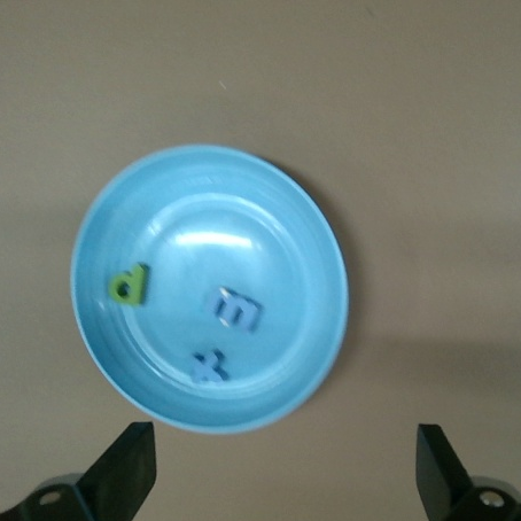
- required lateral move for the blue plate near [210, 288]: left
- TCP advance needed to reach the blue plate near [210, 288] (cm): 16.7
